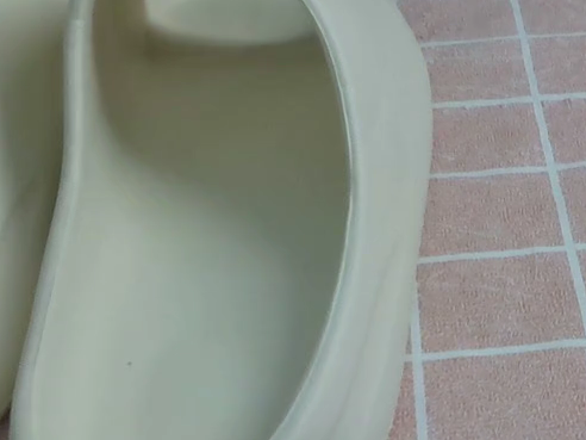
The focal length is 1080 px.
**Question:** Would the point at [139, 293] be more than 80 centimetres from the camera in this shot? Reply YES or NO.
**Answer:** NO

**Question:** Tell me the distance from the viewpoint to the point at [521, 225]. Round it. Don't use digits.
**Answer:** thirty-six centimetres

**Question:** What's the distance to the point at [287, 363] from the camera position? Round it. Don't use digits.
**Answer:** thirty centimetres

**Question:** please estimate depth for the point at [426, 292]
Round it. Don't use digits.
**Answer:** thirty-four centimetres

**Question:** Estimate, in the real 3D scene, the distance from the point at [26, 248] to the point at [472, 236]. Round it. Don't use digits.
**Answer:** fourteen centimetres

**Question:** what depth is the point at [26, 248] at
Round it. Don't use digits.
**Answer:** thirty-two centimetres

